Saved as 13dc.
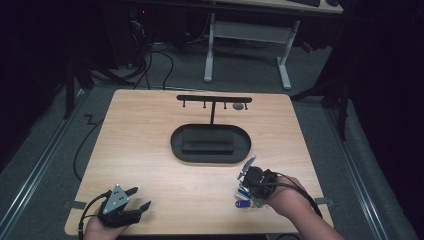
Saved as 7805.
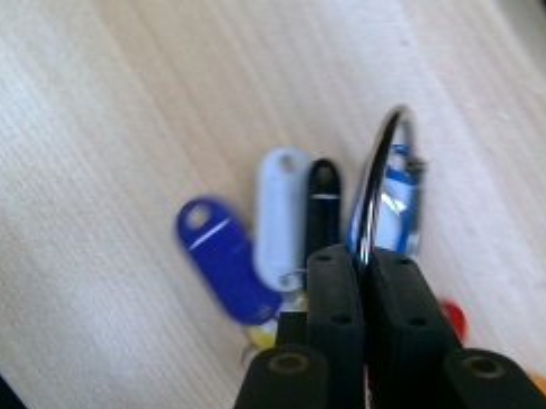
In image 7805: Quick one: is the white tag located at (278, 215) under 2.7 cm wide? Yes
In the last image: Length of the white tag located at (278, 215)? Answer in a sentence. The real-world length of the white tag located at (278, 215) comes to approximately 4.7 cm.
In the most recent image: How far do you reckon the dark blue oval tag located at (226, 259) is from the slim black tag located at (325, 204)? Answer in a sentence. The actual distance between the dark blue oval tag located at (226, 259) and the slim black tag located at (325, 204) is close to 3.7 cm.
